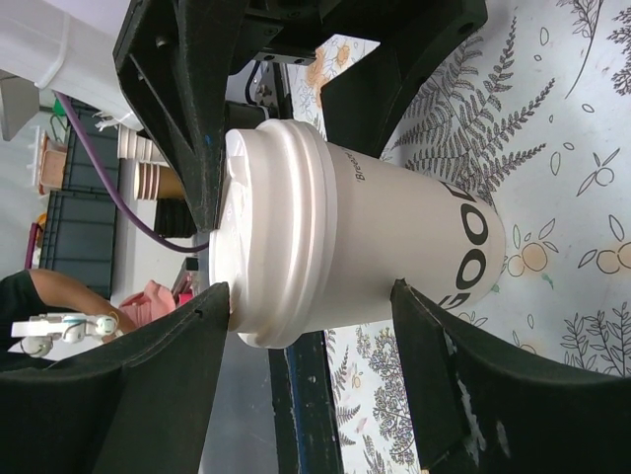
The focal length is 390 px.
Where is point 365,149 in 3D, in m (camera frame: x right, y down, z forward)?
(0.027, -0.051, 0.215)

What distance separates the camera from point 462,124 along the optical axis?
0.695ft

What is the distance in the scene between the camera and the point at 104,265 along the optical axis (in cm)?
216.0

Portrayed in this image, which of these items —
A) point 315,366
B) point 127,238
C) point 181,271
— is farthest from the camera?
point 127,238

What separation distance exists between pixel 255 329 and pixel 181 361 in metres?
0.043

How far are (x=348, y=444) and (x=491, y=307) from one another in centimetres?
16.6

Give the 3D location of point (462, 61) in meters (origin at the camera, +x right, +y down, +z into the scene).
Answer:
(0.082, -0.100, 0.214)

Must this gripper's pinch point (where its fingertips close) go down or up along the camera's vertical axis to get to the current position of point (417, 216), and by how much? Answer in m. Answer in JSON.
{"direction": "up", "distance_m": 0.029}

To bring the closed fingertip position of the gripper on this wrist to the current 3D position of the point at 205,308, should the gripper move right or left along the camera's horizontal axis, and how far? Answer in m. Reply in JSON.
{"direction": "left", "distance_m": 0.032}

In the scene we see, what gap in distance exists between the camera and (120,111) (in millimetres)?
360

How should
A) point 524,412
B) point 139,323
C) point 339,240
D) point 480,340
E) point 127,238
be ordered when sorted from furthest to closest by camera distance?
point 127,238, point 139,323, point 339,240, point 480,340, point 524,412

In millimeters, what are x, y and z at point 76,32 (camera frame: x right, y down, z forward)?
(-196, -171, 313)

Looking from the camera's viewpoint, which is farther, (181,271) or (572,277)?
(181,271)

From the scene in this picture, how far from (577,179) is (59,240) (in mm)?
2456

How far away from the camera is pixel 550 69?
16.9 cm

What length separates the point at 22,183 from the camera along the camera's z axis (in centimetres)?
223.0

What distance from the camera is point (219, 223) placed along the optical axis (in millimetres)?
176

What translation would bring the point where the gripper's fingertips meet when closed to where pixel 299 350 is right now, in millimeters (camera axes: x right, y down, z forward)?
(-15, 85, 224)

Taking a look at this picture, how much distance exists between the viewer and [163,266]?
2.317 metres

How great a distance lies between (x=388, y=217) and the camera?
141 mm

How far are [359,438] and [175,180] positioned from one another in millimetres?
749

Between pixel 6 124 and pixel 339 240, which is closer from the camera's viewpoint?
pixel 339 240

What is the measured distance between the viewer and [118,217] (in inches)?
90.20

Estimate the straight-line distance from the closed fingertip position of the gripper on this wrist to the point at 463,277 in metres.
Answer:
0.071

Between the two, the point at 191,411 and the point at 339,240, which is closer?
the point at 191,411

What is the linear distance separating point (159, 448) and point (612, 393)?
82 millimetres

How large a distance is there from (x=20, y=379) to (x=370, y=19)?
18.2 centimetres
